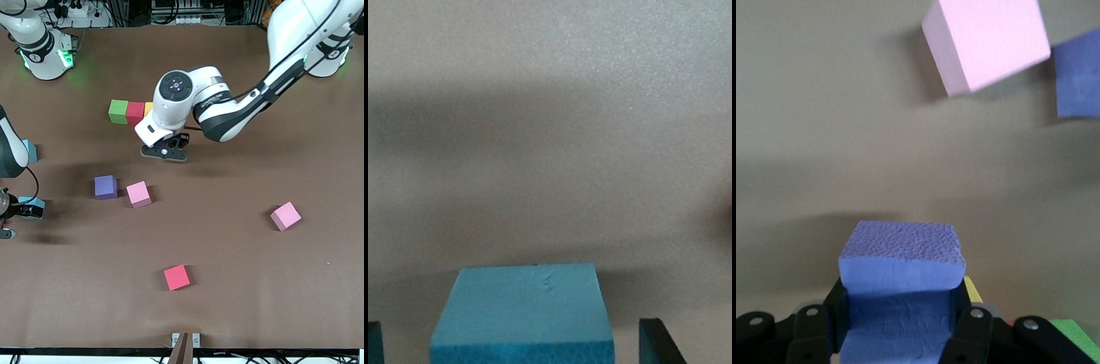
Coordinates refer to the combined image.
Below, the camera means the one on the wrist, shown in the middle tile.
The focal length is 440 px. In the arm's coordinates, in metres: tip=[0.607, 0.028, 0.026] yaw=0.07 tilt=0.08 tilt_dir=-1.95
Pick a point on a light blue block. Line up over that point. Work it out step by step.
Light blue block: at (521, 351)
Going straight down, the gripper lands at: (511, 326)
Offset right in the picture ≈ 0.006 m
Offset up in the picture ≈ 0.011 m, ignoring height (the point only appears below the landing spot because of the viewpoint)
Picture right, in the arm's axes = (cos(yaw), sin(yaw)) = (cos(0.07), sin(0.07)) = (0.998, 0.070)
Picture up, in the arm's axes = (-sin(yaw), cos(yaw)) = (-0.070, 0.998)
Move = offset right · picture right + offset up · picture up = 0.006 · (0.998, 0.070) + 0.011 · (-0.070, 0.998) = (0.005, 0.011) m
Target = tip + move = (0.607, 0.028) + (0.005, 0.011) = (0.612, 0.039) m
Length of the move = √(0.005² + 0.011²) = 0.012 m
Lined up already (within 0.02 m)? 0.012 < 0.02, so yes
